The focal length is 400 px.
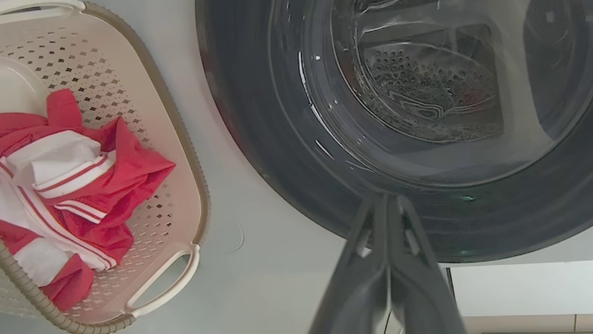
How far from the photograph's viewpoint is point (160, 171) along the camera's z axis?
0.46 m

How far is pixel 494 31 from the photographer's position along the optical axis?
348mm

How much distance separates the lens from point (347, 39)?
0.40 m

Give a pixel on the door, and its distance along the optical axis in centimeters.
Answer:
[250,119], 40.8 centimeters

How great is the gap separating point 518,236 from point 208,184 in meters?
0.36

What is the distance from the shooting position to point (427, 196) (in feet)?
1.35

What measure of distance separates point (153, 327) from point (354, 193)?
350 mm

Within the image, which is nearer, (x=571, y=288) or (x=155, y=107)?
(x=155, y=107)

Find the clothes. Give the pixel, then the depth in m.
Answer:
[129, 164], 0.403 m

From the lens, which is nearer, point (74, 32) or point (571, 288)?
point (74, 32)

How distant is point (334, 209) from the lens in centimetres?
43.5

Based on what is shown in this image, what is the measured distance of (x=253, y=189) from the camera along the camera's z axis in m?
0.51

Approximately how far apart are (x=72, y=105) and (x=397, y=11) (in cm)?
34.6

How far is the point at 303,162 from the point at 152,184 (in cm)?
16.2

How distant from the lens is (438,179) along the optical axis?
0.42 m

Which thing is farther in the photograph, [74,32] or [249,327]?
[249,327]

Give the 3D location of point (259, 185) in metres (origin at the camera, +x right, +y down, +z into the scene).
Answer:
(-0.042, 0.023, 0.500)

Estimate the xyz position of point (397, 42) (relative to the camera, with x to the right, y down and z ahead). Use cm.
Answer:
(10.2, -12.5, 38.9)

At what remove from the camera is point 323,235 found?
51.8 cm
